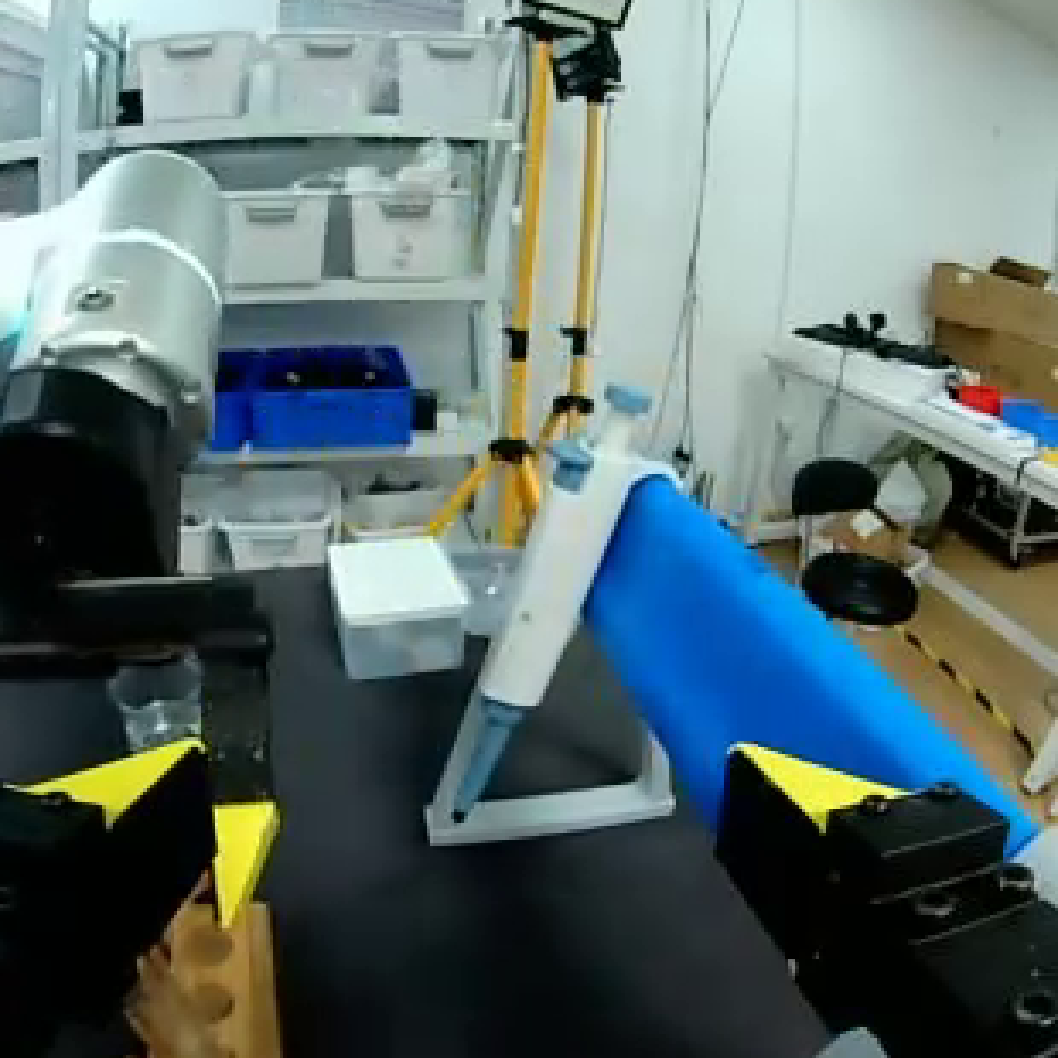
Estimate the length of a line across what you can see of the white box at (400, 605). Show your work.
True span: about 10.3 cm
Edges: (340, 614), (465, 597)
Apparent span = sqrt((465 - 340)^2 + (614 - 597)^2) = 126 px
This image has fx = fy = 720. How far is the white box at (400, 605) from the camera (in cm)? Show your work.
Distance from the camera = focal length * true span / apparent span = 720 * 10.3 / 126 = 58.9 cm
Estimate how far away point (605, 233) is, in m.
2.352
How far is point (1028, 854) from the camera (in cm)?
9.5
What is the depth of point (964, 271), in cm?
241.8
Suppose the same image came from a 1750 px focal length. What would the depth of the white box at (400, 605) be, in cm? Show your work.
Distance from the camera = focal length * true span / apparent span = 1750 * 10.3 / 126 = 143.1 cm
